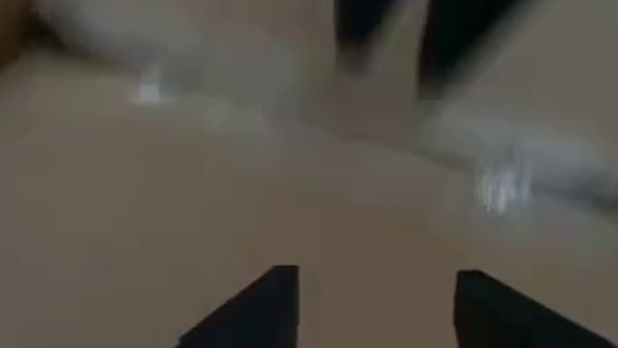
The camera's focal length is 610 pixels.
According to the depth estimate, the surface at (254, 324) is 8.0 centimetres from the camera.
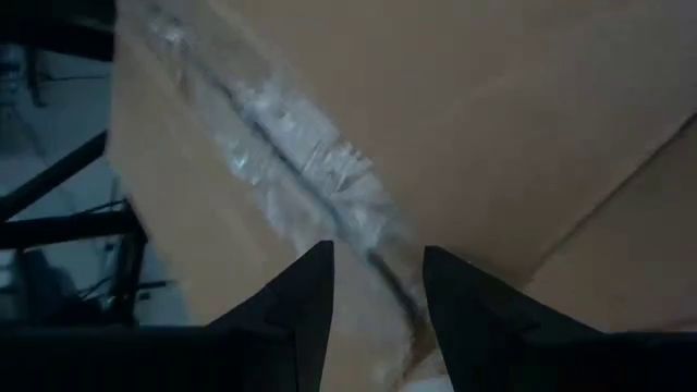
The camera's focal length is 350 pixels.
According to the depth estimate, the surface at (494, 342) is 6.7 centimetres from the camera.
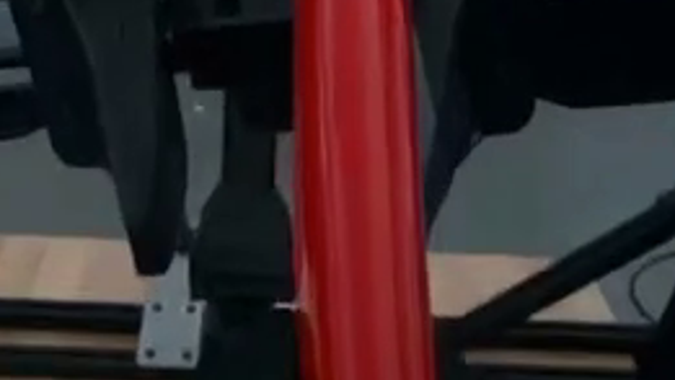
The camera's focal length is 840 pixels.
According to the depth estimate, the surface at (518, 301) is 68.6 centimetres from the camera.
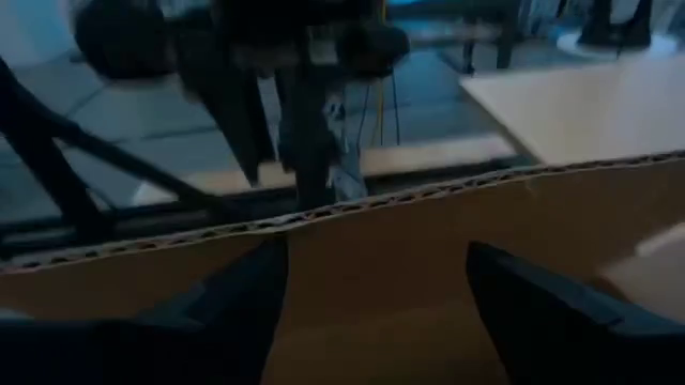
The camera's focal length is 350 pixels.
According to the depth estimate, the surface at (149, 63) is 19.3 centimetres from the camera.
